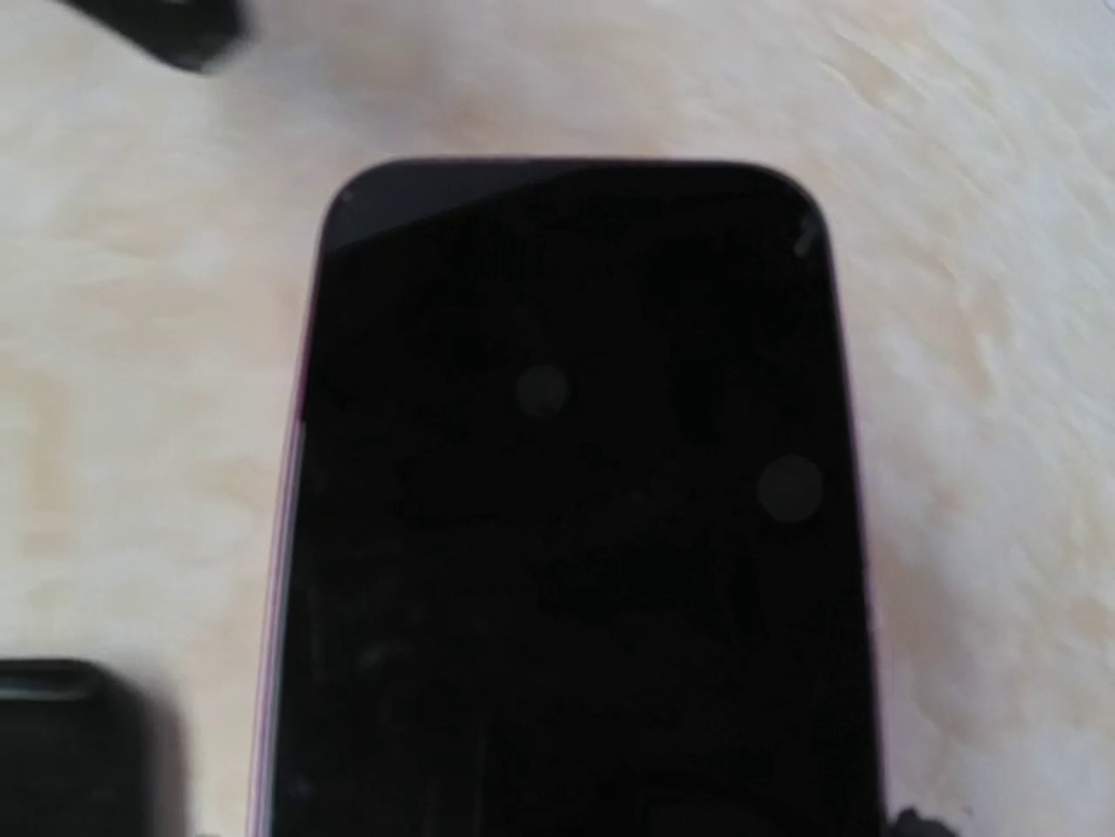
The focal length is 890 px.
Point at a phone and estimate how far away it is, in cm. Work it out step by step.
Pixel: (570, 600)
Opposite edges: (288, 498), (856, 498)
Span in pixels = 856 - 288 = 568 px
Actual span ≈ 6.8 cm
Distance = focal length × actual span / span in pixels = 890 × 6.8 / 568 = 10.7 cm
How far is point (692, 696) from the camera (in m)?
0.10
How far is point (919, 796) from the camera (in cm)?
18.0
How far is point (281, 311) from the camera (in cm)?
21.5
